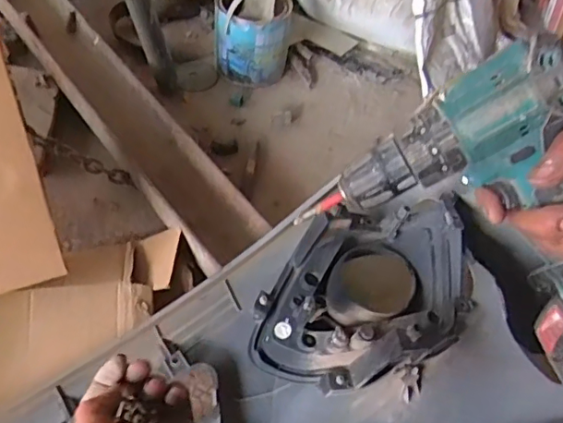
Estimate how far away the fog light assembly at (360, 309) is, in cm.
65.8
